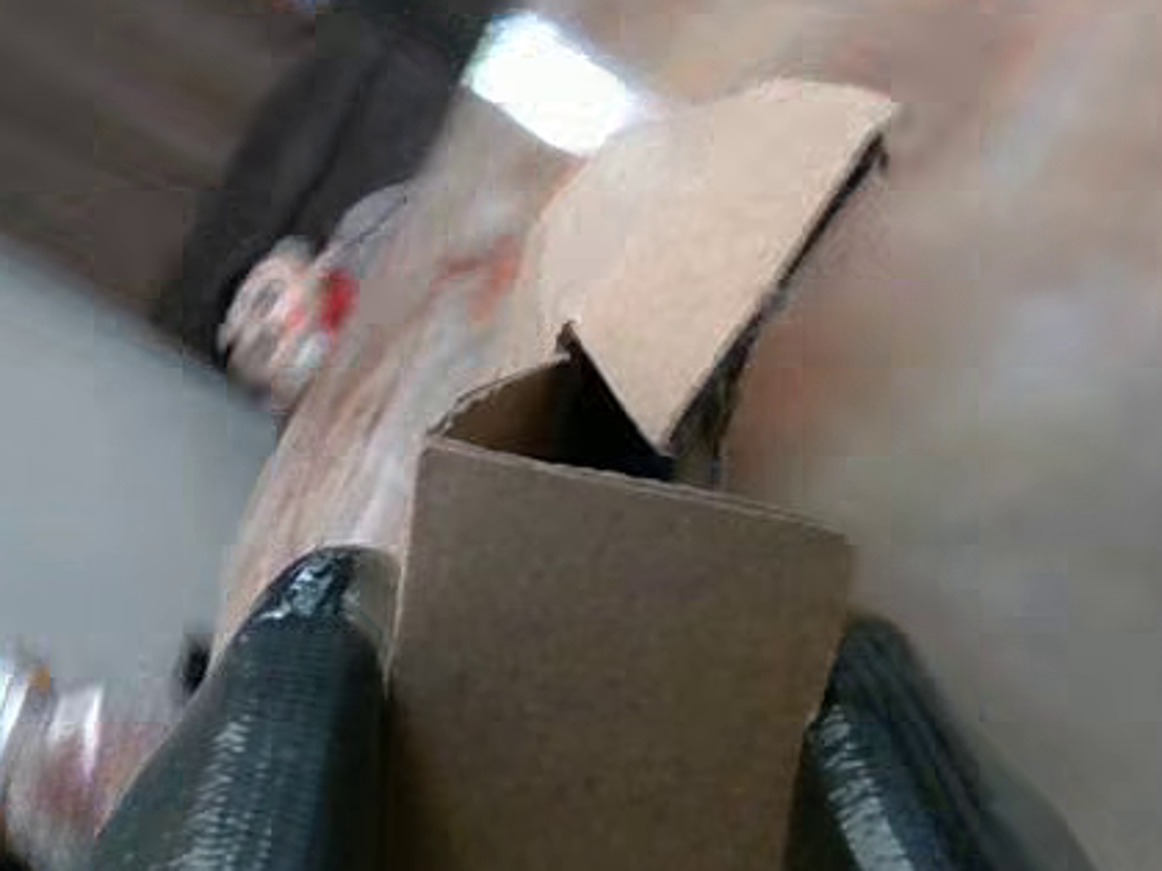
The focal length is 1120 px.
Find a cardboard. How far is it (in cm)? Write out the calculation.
Pixel: (618, 640)
Opposite edges: (401, 606), (834, 645)
Apparent size = √((834 - 401)² + (645 - 606)²) = 435 px
Actual size ≈ 2.9 cm
Depth = focal length × actual size / apparent size = 1120 × 2.9 / 435 = 7.5 cm
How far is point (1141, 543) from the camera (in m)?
0.14
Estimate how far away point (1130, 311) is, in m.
0.16
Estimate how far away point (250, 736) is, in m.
0.07
